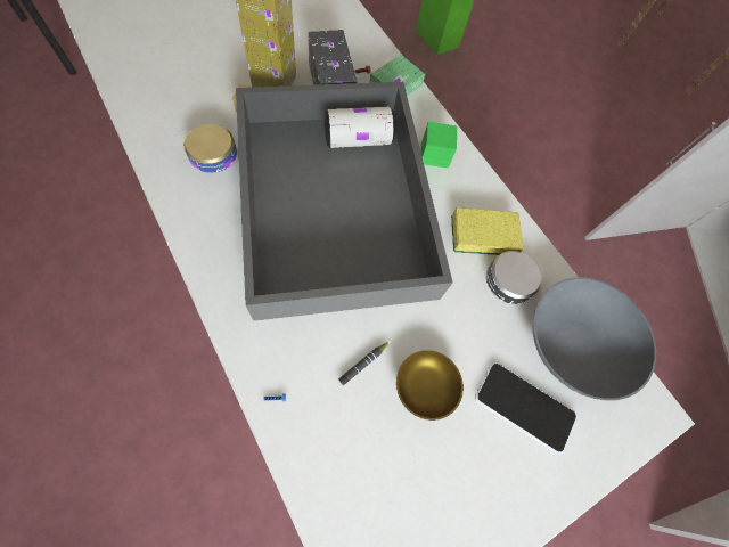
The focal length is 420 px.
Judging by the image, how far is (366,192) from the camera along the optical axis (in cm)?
75.9

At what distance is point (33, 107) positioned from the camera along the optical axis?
1.569 m

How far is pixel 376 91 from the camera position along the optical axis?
771 millimetres

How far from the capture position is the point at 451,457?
600 millimetres

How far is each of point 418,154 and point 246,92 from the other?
31.6 centimetres

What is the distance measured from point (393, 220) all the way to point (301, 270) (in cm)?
18.5

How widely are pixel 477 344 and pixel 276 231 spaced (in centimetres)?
37.8

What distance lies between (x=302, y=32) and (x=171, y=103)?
32.2cm

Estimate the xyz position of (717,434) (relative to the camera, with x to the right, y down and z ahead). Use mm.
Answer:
(1108, 506, 1326)

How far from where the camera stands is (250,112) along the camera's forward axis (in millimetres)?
771

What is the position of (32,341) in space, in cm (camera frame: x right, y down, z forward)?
(-98.0, 20.0, 124.5)

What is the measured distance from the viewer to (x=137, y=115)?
781 mm

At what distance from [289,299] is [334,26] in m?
0.666

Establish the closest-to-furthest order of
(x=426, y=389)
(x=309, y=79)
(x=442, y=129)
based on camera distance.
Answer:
(x=426, y=389) → (x=442, y=129) → (x=309, y=79)

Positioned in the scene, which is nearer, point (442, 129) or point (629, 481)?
point (442, 129)

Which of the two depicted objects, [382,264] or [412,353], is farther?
[382,264]

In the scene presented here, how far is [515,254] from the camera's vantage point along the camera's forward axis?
700mm

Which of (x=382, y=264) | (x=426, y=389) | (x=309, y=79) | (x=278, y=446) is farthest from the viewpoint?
(x=309, y=79)

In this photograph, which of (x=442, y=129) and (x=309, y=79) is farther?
(x=309, y=79)

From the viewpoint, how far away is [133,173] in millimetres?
1498

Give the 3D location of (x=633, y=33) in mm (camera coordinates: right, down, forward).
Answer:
(1320, -1175, 2067)

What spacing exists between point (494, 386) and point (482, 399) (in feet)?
0.093

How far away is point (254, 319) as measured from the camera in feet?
2.115
